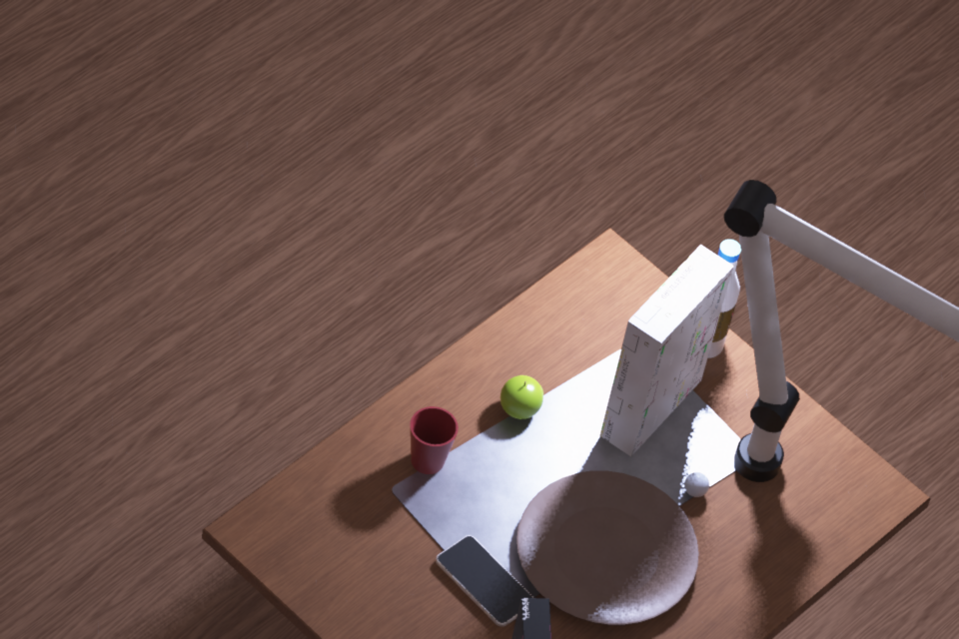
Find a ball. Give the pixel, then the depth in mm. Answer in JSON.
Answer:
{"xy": [696, 484], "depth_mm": 5365}

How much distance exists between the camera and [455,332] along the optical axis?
6.279 m

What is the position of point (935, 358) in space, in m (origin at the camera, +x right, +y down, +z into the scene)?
(0.780, 0.068, 6.367)

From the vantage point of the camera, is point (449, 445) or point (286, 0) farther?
point (286, 0)

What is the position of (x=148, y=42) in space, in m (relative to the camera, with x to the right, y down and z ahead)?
(-0.586, -0.490, 6.583)

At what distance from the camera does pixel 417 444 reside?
17.394ft

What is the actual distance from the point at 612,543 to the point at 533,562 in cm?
12.5

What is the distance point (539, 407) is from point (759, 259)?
19.37 inches

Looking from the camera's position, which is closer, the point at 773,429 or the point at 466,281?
the point at 773,429

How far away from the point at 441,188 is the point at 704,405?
1108 mm

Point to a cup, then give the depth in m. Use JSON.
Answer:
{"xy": [432, 438], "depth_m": 5.372}

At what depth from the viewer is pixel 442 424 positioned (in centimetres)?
534.5

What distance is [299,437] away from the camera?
6.113 metres

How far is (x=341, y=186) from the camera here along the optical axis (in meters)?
6.440

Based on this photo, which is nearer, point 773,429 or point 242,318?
point 773,429

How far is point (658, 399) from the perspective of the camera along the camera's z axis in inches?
211.35

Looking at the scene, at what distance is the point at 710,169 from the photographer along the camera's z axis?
21.526 feet

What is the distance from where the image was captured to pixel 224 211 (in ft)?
20.921

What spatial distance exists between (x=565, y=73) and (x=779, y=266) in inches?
21.45
